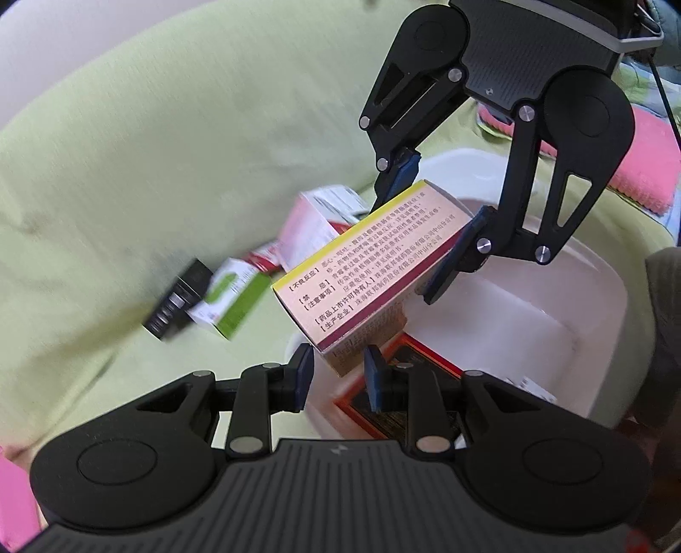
Tell me the distance from the camera to the spot at <126, 292>. (Unit: m)
Its depth is about 0.442 metres.
Tell me the distance from the camera to the spot at <565, 164>. (Unit: m)
Its depth is about 0.093 metres.
Tell me the distance from the camera to the spot at <465, 406>. (Unit: m)
Its depth is about 0.090 metres.
Tell me the distance from the camera to the spot at <549, 103>. (Unit: m)
Its depth is about 0.091 metres.
Tell me the distance from the camera to the spot at <184, 477>. (Unit: m)
Its depth is about 0.045 metres.
Tell me the distance from the camera to the spot at <223, 222>. (Unit: m)
Its depth is about 0.478 metres.
